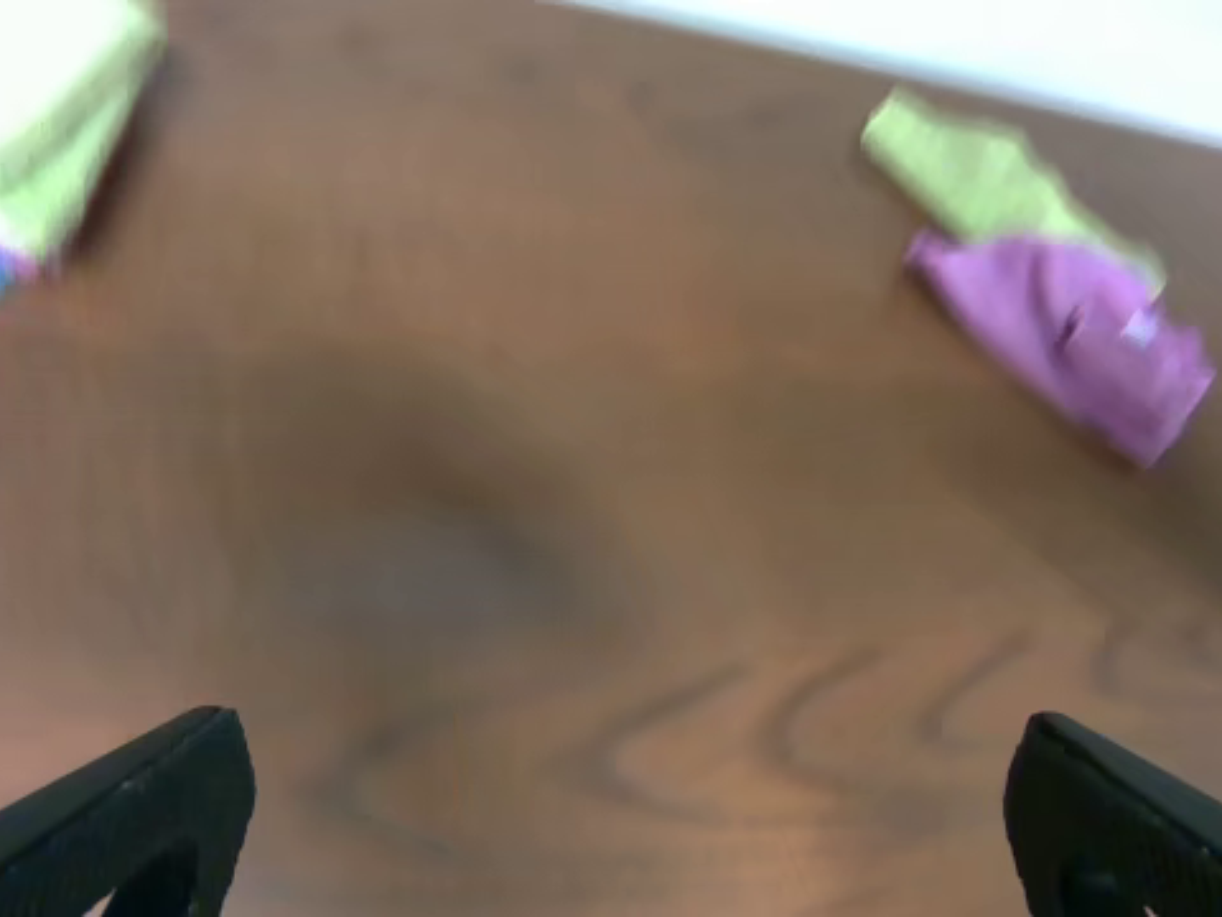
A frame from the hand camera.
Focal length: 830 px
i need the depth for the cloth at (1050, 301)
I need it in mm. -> 604 mm
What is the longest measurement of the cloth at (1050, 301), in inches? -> 7.9 in
